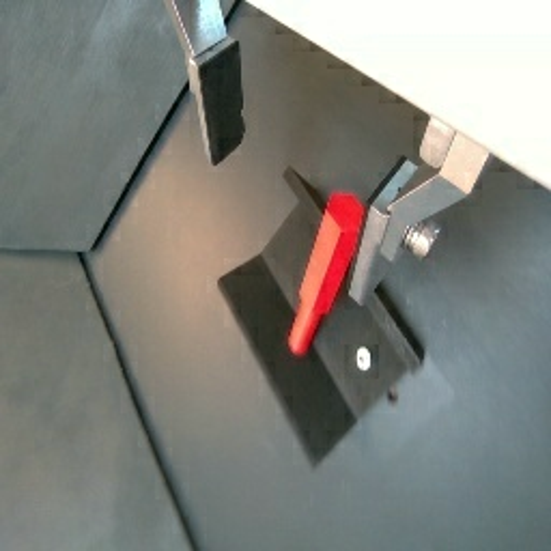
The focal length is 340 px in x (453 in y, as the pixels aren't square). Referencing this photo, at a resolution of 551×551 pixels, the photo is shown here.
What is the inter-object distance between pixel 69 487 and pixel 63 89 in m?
0.269

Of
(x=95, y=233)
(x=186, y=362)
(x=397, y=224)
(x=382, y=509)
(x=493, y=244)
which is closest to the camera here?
(x=397, y=224)

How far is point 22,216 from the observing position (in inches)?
13.69

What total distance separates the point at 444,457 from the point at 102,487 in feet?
0.911

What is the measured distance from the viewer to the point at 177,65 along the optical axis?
306 mm

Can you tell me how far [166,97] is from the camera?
31.5 centimetres

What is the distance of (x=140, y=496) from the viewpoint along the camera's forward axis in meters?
0.298

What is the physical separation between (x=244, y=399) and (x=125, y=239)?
0.181 meters

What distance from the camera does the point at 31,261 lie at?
0.364 m

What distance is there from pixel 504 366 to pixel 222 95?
19.8cm

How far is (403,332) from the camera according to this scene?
19.0 centimetres

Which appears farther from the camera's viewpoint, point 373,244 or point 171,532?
point 171,532

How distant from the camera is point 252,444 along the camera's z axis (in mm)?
274

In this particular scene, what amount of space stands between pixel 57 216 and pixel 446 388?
1.238 feet

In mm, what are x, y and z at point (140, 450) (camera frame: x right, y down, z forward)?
(-120, 124, 312)

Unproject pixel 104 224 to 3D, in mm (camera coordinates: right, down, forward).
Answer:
(-182, -42, 369)

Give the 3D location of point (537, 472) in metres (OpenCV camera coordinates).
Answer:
(0.153, 0.085, 0.191)

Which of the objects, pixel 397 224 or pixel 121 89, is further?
pixel 121 89

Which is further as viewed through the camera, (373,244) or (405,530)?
(405,530)

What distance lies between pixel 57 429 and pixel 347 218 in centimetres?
30.1

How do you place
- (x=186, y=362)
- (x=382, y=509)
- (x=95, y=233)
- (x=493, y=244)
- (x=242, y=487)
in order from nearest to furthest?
(x=493, y=244) < (x=382, y=509) < (x=242, y=487) < (x=186, y=362) < (x=95, y=233)

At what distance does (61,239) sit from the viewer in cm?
36.0

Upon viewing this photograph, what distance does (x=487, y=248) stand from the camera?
0.677 feet
